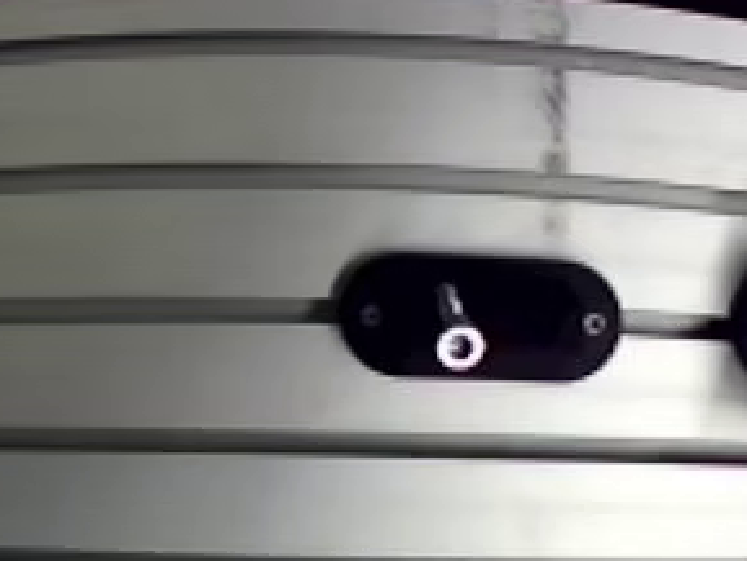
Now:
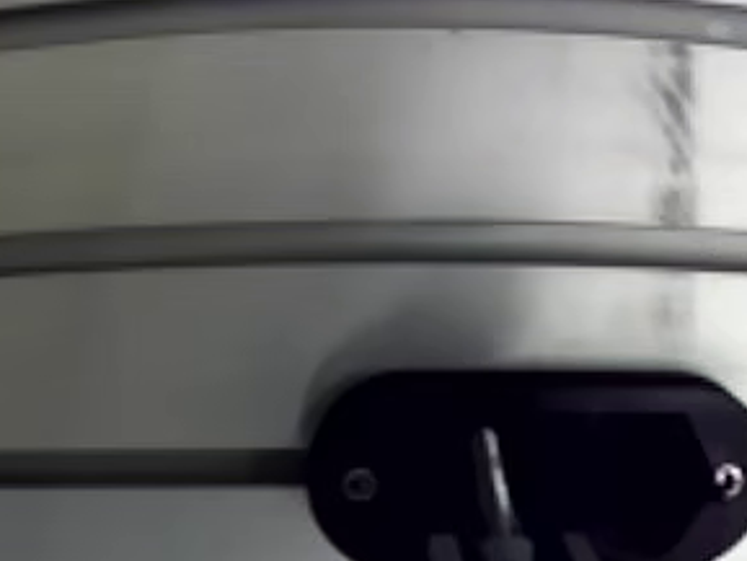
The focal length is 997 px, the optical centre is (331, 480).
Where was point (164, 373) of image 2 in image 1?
[251, 250]
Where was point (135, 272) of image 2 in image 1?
[238, 189]
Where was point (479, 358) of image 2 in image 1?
[439, 248]
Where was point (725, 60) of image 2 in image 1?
[587, 79]
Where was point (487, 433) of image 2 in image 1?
[446, 284]
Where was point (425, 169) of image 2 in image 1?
[410, 136]
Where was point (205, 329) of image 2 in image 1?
[278, 224]
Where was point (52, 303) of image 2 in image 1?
[186, 205]
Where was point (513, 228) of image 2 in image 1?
[456, 174]
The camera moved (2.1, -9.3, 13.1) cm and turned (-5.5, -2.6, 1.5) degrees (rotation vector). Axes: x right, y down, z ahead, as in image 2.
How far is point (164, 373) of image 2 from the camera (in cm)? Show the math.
In image 1: (251, 250)
Lens distortion: small
Corrected for the turn = (251, 250) rotated by (5.5, 2.6, -1.5) degrees = (287, 149)
Disparity in y = 149 - 373 = -224 px
Pixels from centre = 149 - 480 = -331 px
Depth = (focal length * move down - pixels from centre * move ahead) / disparity = (997 * (-9.3) - (-331) * 13.1) / (-224) = (-9272.1 - (-4336.1)) / (-224) = -4936 / (-224) = 22.0 cm
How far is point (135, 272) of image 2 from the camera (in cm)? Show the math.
In image 1: (238, 189)
Lens distortion: too large to triangulate
Estimated depth: about 20.6 cm
